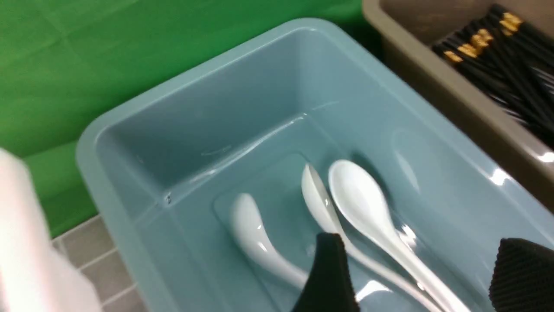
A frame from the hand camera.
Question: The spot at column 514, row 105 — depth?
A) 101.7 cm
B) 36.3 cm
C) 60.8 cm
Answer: B) 36.3 cm

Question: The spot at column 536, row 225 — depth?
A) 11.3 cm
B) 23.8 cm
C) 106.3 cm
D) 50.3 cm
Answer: B) 23.8 cm

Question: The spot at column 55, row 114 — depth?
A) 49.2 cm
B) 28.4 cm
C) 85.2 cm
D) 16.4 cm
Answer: B) 28.4 cm

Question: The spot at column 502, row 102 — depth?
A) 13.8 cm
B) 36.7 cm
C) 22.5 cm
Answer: B) 36.7 cm

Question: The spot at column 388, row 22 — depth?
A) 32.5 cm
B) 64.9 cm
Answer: A) 32.5 cm

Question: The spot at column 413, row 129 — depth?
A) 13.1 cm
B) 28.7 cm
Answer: B) 28.7 cm

